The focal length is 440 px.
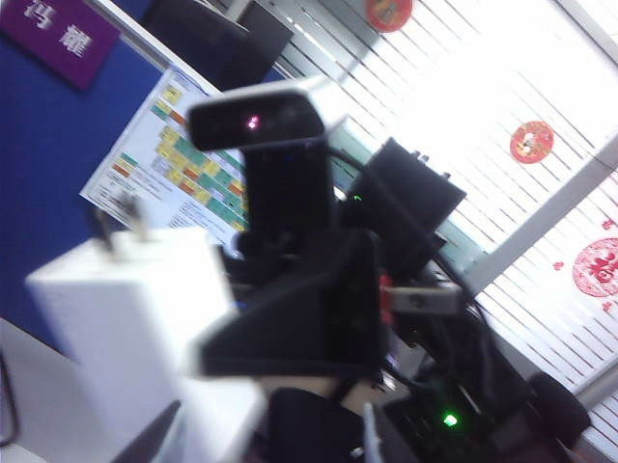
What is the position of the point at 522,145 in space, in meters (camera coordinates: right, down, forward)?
(0.850, -0.363, 1.822)

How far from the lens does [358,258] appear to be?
0.184m

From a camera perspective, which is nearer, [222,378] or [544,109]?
[222,378]

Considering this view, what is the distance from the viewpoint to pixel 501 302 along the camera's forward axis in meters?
2.022

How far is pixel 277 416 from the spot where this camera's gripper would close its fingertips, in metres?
1.446

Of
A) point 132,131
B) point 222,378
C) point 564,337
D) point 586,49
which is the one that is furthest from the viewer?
point 564,337

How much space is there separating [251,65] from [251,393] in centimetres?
150.7

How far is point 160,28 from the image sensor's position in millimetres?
902

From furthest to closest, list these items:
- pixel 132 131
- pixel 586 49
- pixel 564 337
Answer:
pixel 564 337
pixel 586 49
pixel 132 131

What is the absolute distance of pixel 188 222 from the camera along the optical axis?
57.6 centimetres

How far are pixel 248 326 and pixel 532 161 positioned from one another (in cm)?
195.4

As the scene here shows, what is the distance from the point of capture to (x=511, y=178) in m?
1.868

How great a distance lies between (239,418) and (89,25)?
506mm

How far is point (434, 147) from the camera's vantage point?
1.854 meters

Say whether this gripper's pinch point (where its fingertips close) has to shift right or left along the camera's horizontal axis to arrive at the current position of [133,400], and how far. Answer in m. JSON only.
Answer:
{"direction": "left", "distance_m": 0.051}

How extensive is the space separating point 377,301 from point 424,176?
11.1cm

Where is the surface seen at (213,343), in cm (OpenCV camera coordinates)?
(-3.3, 3.5, 13.9)

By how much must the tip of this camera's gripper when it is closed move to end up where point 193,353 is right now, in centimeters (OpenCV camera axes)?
(-2.9, -0.1, 4.0)

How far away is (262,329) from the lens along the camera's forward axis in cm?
15.4

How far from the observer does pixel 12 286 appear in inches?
24.30

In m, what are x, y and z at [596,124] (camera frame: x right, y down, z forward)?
(1.125, -0.435, 1.776)

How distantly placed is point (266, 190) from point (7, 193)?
51.9 centimetres

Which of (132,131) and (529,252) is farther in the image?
(529,252)

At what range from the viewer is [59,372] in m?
0.630

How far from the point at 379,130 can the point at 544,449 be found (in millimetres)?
1320

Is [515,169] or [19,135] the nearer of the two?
[19,135]

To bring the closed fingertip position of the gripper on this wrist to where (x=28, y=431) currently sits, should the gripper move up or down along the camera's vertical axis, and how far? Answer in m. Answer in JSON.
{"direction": "down", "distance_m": 0.210}
